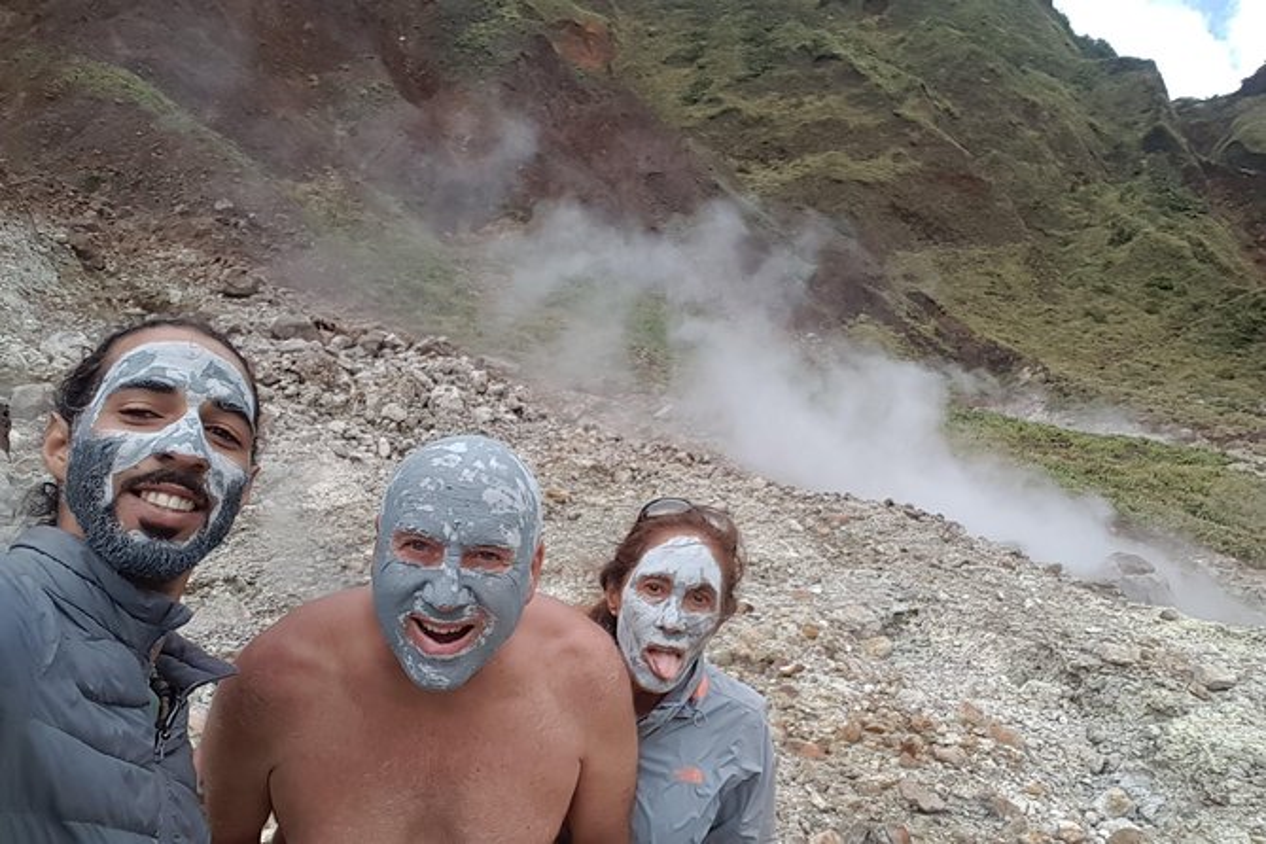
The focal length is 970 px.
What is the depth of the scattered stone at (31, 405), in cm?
618.4
